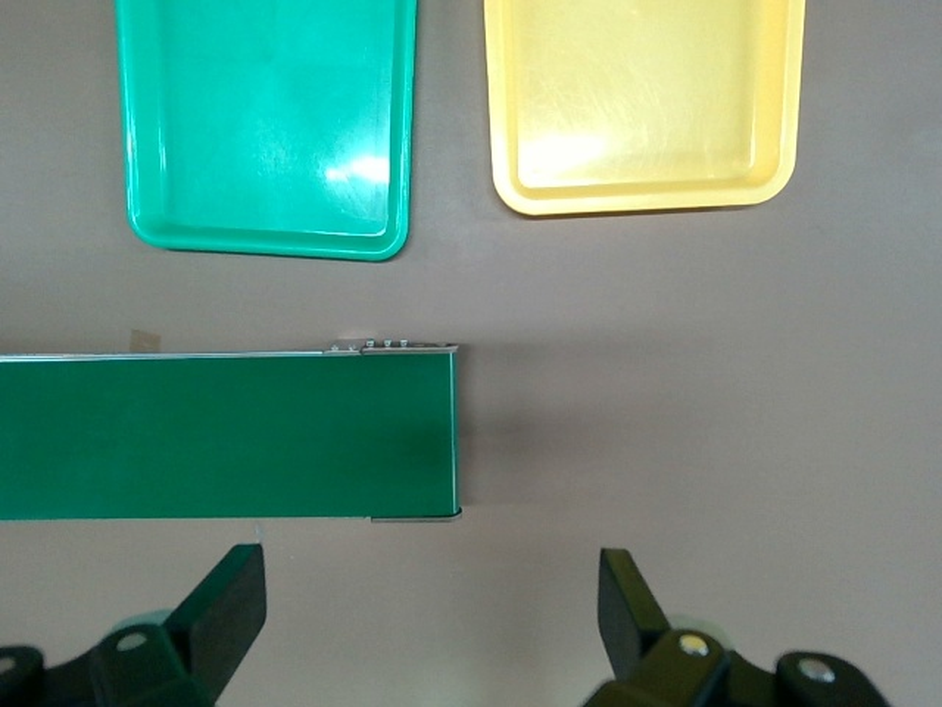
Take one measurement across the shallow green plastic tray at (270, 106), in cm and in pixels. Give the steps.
True span ≈ 25.3 cm
Edges: (124, 130), (409, 130)
Span in pixels = 409 − 124 = 285 px
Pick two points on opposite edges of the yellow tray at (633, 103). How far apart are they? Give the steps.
True span ≈ 26.5 cm
Edges: (490, 107), (797, 107)
Span in pixels = 797 − 490 = 307 px
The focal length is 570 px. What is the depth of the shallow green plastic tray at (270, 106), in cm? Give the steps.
Distance = focal length × true span ÷ span in pixels = 570 × 25.3 ÷ 285 = 50.6 cm
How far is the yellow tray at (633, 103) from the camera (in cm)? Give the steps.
Distance = focal length × true span ÷ span in pixels = 570 × 26.5 ÷ 307 = 49.2 cm
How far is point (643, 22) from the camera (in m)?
0.498
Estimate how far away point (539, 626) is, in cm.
61.6
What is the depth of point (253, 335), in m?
0.555
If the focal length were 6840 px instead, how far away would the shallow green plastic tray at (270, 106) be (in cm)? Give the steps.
Distance = focal length × true span ÷ span in pixels = 6840 × 25.3 ÷ 285 = 607.2 cm
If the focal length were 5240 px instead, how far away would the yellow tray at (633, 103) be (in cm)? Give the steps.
Distance = focal length × true span ÷ span in pixels = 5240 × 26.5 ÷ 307 = 452.3 cm
